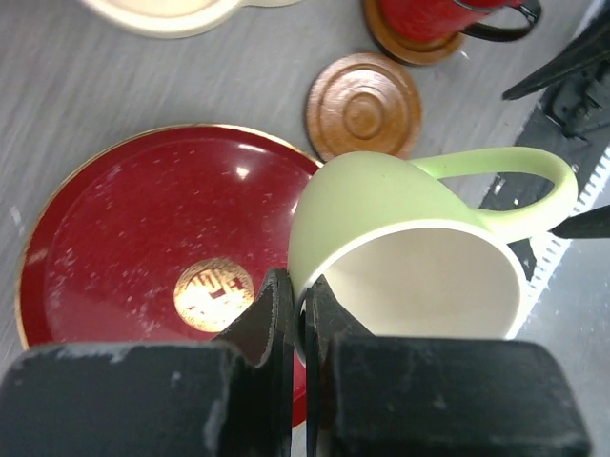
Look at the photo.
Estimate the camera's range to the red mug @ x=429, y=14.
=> Measured from the camera, the red mug @ x=429, y=14 is 27.6 cm away.
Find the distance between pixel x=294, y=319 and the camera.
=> Pixel x=294, y=319 has a depth from the camera of 9.2 cm.
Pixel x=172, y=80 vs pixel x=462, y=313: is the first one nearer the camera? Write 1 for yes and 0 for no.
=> 0
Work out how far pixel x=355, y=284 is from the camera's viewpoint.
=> The camera is separated from pixel x=355, y=284 by 18.9 cm.
